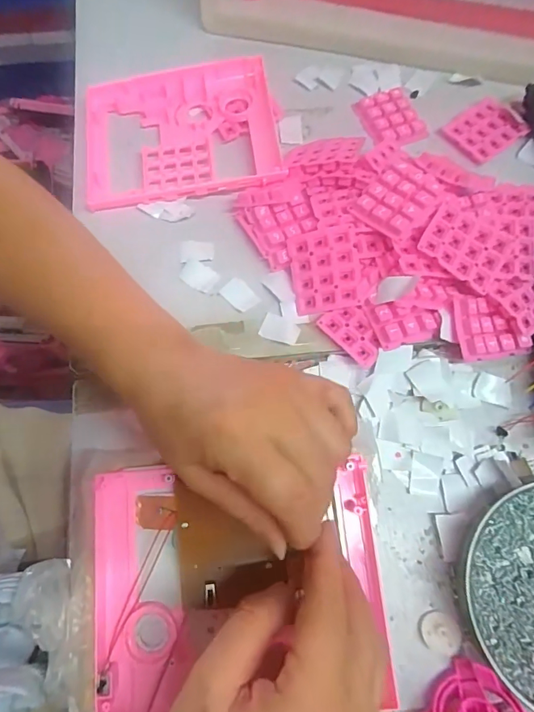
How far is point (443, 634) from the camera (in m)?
0.275
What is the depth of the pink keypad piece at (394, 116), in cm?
39.5
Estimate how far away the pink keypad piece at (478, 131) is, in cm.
38.9
